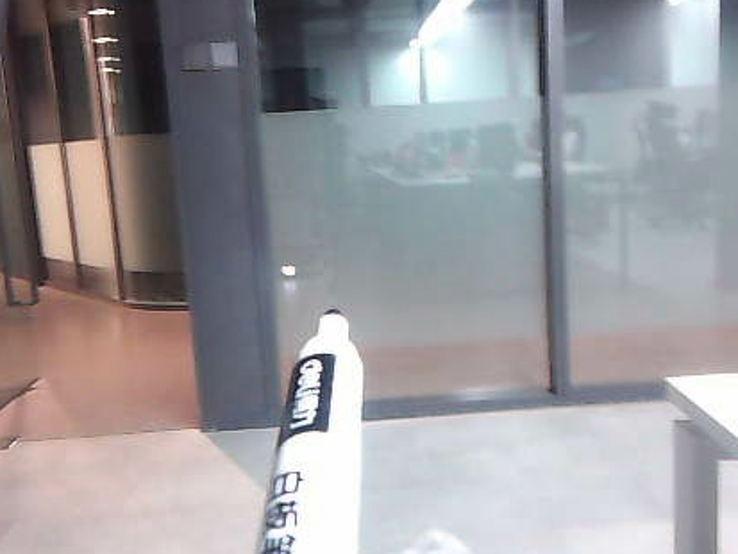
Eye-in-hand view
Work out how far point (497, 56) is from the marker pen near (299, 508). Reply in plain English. 264 cm
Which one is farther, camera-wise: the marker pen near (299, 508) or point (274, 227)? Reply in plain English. Point (274, 227), by depth.
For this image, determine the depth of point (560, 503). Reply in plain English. Its depth is about 214 cm.
